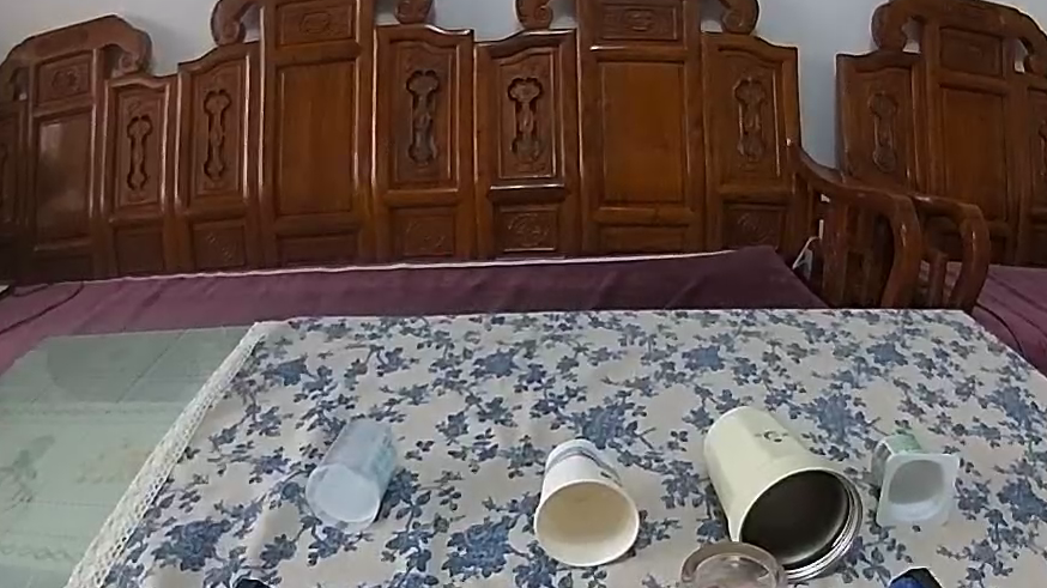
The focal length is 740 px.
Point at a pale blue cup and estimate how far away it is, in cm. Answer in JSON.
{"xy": [349, 472], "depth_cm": 52.6}
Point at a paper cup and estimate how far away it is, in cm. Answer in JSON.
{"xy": [585, 504], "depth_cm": 50.1}
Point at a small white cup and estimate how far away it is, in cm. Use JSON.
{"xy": [913, 482], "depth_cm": 53.8}
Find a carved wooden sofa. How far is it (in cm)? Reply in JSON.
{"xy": [467, 157], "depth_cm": 151.7}
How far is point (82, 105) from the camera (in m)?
1.43
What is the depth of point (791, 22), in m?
1.50
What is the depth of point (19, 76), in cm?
137.6
